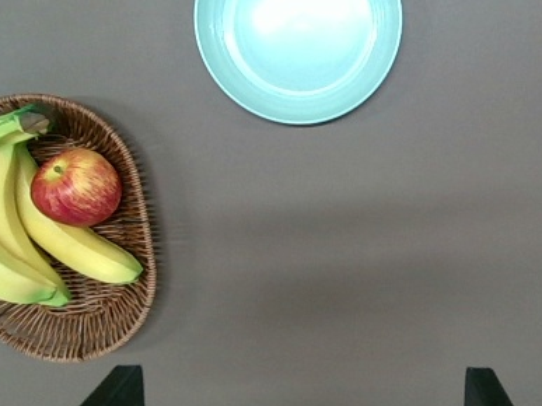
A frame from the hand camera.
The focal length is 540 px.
nearest pick (the spot at pixel (x=524, y=151), the brown wicker basket seen at (x=98, y=315)):
spot at pixel (x=524, y=151)
direct distance the brown wicker basket seen at (x=98, y=315)–the spot at pixel (x=524, y=151) (cm):
48.3
the spot at pixel (x=357, y=234) range from camera (cm):
56.9
depth of the spot at pixel (x=233, y=143) (cm):
56.7
